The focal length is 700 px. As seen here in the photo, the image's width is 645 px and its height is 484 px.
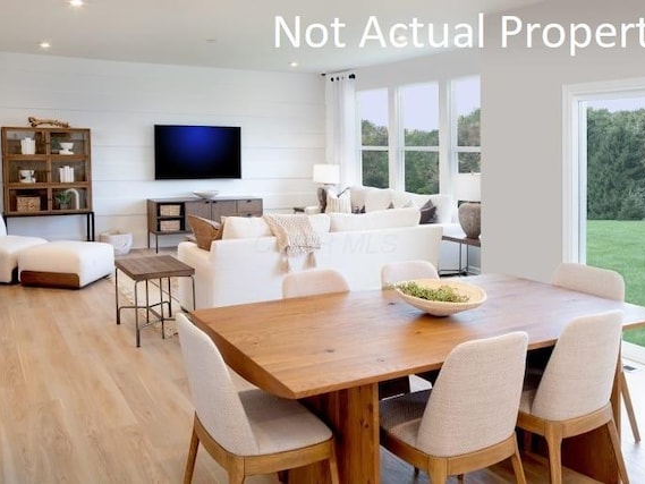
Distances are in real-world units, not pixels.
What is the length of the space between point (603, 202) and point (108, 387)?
12.0 feet

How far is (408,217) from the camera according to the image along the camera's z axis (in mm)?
6604

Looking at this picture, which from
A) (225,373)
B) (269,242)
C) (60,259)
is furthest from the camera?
(60,259)

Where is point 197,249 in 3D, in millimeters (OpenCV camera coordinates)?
(-1060, 67, 5956)

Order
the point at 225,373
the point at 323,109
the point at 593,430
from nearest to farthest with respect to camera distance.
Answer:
the point at 225,373, the point at 593,430, the point at 323,109

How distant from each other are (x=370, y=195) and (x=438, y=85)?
5.43 feet

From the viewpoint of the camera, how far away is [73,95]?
30.6ft

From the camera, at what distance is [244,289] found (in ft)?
18.5

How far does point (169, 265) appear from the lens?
5.45 m

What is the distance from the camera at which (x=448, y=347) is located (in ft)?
8.14

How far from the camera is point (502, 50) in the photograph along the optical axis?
227 inches

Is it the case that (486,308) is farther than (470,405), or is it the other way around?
(486,308)

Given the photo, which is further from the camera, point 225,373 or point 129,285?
point 129,285

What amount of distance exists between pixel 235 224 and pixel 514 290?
275cm

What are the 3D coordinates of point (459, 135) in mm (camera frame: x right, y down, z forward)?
(1671, -1298, 8527)

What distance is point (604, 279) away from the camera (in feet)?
11.1

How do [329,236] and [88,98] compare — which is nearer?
[329,236]

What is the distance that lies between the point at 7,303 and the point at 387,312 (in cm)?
486

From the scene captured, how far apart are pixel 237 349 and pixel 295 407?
0.35m

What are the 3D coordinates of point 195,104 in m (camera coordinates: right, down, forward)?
(-1.84, -1.99, 10.16)

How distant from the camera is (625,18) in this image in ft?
15.4

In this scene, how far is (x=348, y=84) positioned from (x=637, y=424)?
7684mm

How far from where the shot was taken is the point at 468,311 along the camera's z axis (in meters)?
3.03
